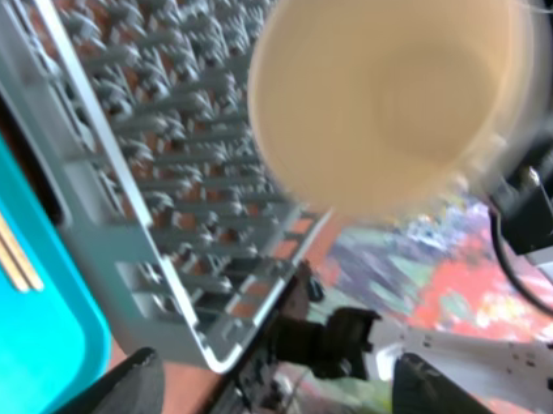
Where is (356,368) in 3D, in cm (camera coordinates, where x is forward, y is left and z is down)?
(49.7, -9.5, 19.3)

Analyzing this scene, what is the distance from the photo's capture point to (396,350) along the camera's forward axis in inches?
19.74

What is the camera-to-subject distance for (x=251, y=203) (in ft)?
1.701

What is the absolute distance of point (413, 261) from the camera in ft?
3.353

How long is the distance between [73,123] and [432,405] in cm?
27.7

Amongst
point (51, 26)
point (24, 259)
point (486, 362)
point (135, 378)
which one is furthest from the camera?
point (486, 362)

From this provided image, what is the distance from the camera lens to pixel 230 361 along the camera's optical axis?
38.6cm

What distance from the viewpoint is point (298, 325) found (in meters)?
0.576

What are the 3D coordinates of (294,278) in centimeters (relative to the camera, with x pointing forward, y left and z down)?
(66.2, -2.9, 11.3)

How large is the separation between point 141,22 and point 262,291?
28.6cm

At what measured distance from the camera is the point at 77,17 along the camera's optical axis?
0.347 m

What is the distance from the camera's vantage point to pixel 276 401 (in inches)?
24.04

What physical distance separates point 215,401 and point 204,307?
6.53 inches

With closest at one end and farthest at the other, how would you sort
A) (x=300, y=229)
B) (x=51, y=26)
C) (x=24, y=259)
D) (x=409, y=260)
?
(x=51, y=26) → (x=24, y=259) → (x=300, y=229) → (x=409, y=260)

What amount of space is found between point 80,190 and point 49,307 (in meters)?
0.105

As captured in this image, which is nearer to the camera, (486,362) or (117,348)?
(117,348)

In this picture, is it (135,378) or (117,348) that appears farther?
(117,348)

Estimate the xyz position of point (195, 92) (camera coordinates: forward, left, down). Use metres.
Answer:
(0.440, 0.083, -0.118)

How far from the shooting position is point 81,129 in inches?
11.04

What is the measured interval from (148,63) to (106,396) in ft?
1.253

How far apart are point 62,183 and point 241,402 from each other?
37.8 cm

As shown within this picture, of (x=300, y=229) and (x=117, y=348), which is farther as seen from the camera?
(x=300, y=229)

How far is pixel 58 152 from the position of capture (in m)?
0.288
